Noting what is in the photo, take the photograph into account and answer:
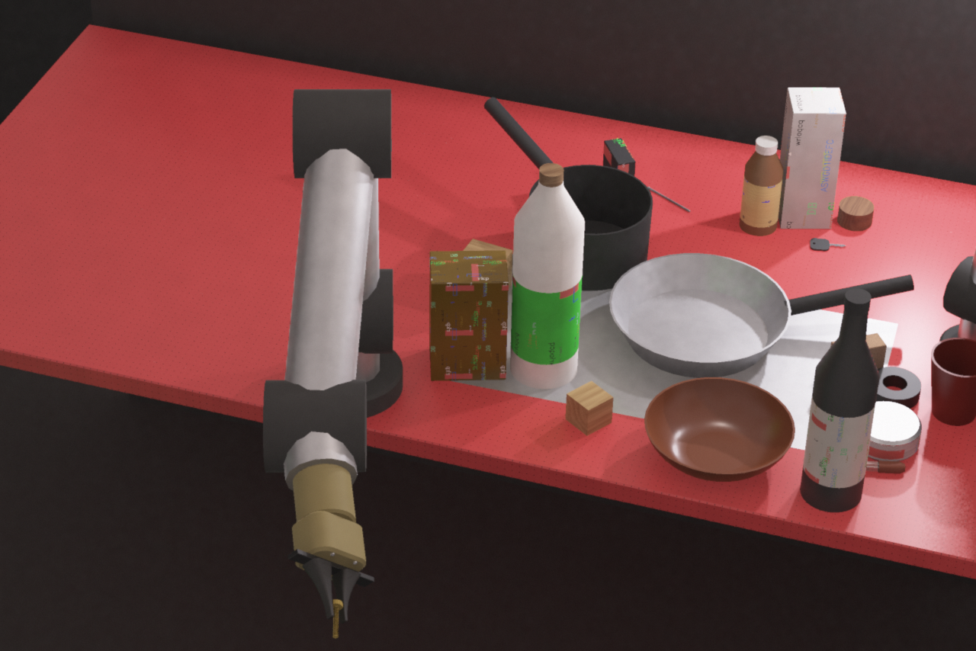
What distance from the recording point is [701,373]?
3.10 m

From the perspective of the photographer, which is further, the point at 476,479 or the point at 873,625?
the point at 476,479

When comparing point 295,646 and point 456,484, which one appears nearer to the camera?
point 295,646

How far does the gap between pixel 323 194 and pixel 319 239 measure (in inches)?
2.16

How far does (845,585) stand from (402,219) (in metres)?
1.09

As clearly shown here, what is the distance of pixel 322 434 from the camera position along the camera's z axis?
2.70 metres

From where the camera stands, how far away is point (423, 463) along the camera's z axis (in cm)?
418.6

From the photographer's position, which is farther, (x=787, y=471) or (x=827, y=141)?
(x=827, y=141)

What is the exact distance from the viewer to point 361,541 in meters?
2.67

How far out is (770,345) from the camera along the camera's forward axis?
10.151 ft

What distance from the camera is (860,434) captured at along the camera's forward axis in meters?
2.84

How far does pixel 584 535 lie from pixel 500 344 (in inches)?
41.27

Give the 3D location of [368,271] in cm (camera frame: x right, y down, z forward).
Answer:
(-14.7, -6.6, 293.6)

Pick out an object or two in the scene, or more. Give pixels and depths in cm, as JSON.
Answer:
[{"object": "bowl", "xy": [719, 428], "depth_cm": 302.3}, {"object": "cylinder", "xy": [855, 213], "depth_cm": 336.7}]

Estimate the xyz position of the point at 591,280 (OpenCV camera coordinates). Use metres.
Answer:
(0.140, -0.061, 3.246)

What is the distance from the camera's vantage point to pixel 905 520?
2.90m

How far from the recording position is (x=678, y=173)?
3.49 m

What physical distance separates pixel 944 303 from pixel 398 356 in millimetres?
707
